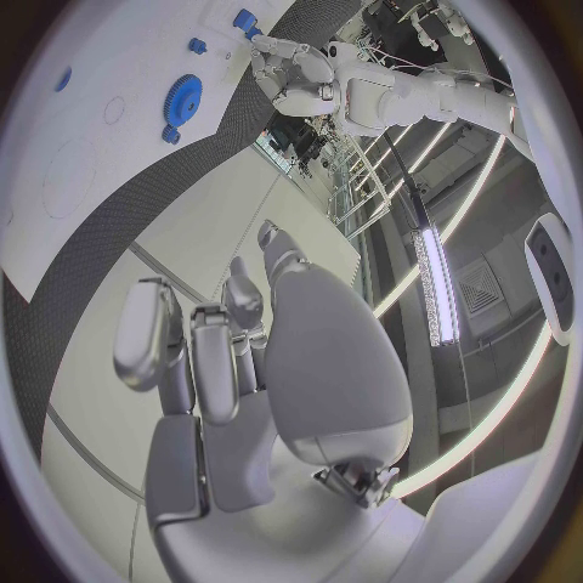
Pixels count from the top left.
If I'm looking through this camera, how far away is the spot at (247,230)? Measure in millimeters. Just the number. 1206
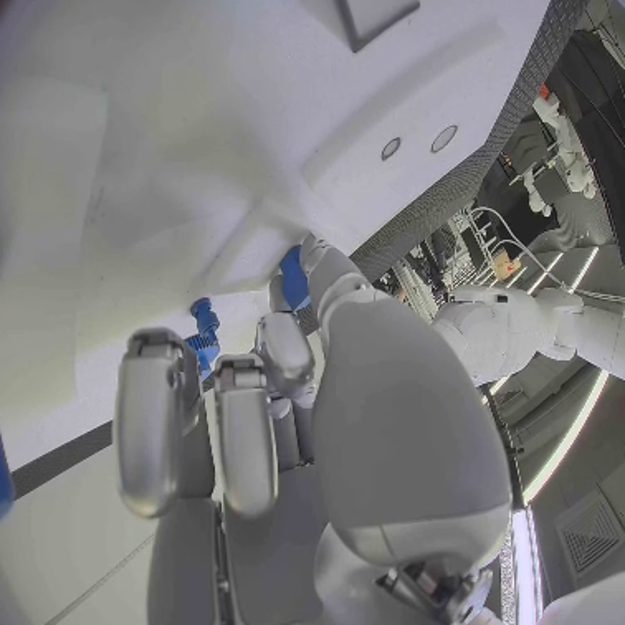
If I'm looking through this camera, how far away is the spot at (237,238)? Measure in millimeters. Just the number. 104
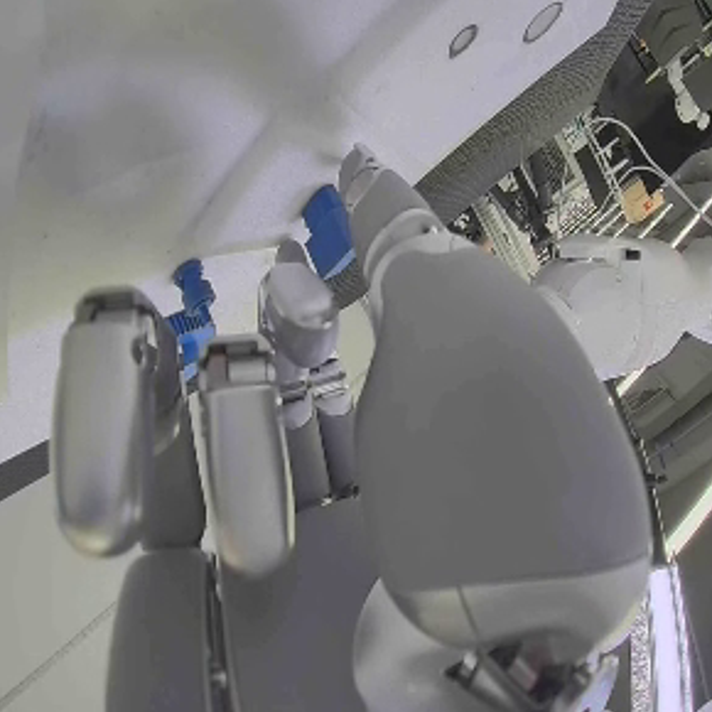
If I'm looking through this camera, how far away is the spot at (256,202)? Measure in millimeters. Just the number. 120
